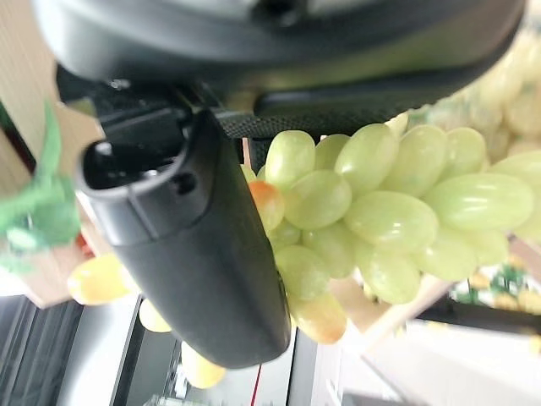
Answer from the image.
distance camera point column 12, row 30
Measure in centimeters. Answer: 15.1 cm
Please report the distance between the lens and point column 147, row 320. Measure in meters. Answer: 0.102 m
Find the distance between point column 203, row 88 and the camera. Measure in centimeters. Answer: 5.5 cm
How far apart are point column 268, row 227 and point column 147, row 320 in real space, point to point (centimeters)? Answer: 6.3 cm
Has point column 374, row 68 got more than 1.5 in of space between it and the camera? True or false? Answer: true
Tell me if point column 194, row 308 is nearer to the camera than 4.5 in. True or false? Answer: true
